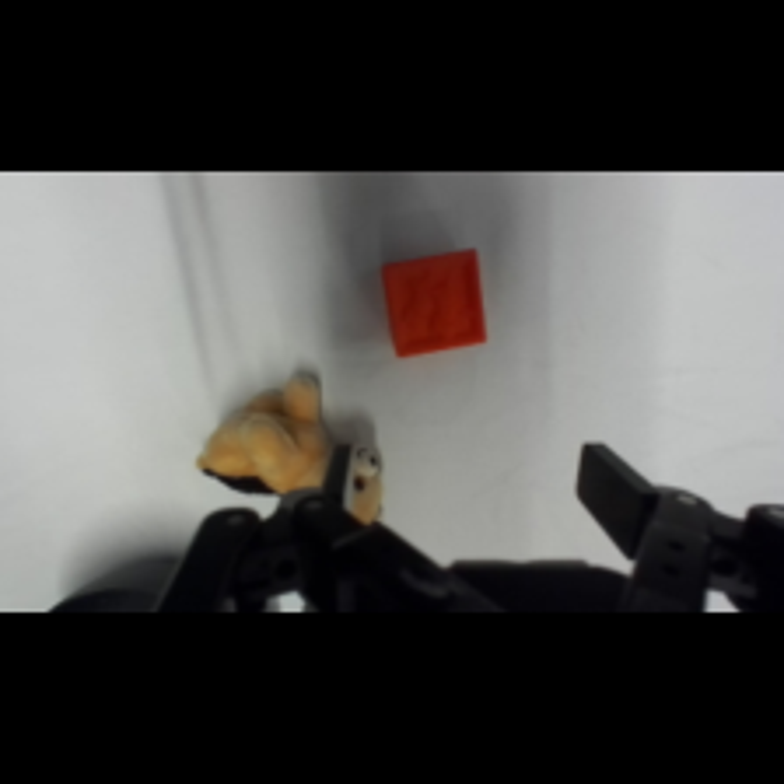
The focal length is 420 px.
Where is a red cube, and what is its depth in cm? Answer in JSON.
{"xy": [435, 302], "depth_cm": 24.9}
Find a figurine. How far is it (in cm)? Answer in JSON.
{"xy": [271, 439], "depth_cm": 24.7}
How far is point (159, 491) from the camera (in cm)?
32.1
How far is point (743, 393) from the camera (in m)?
0.321
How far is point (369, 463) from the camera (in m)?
0.276
